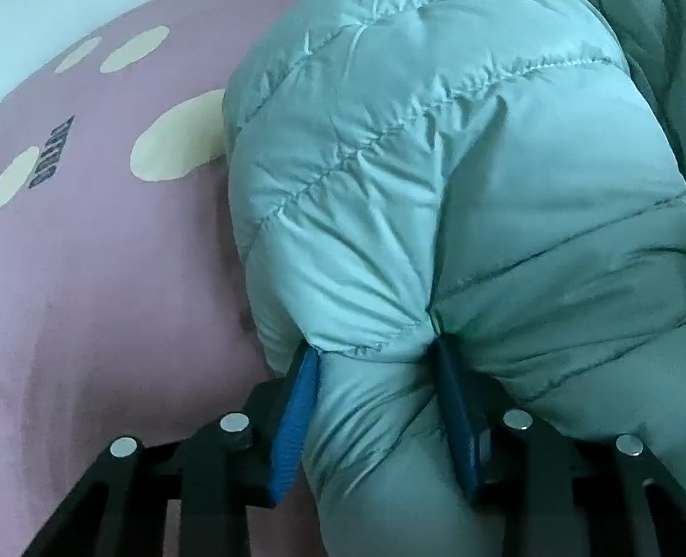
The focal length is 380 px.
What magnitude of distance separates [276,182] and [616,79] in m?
0.106

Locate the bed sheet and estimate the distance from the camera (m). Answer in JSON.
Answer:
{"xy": [71, 292], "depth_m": 0.177}

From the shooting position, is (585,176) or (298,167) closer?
(585,176)

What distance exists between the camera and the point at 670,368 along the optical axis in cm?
6.1

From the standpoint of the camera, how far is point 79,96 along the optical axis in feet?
1.031

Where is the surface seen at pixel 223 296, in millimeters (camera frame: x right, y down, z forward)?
(-53, 8, 160)

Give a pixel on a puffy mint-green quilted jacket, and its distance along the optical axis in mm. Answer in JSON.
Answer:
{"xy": [440, 156], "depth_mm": 89}

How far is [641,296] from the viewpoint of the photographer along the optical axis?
7.1 centimetres

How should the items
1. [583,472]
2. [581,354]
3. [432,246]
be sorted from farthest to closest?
[432,246] > [581,354] > [583,472]

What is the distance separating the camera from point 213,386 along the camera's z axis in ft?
0.465

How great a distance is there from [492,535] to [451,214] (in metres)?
0.077

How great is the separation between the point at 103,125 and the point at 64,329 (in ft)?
0.613

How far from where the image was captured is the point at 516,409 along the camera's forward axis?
7.2 cm

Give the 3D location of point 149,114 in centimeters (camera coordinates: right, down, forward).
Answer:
(-15.1, -12.2, 24.2)

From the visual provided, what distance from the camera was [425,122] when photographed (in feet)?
0.285

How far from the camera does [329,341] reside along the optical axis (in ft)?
0.339

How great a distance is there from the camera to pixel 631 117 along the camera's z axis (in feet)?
0.253

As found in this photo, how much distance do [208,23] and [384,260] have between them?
1.260 ft

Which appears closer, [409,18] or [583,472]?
[583,472]
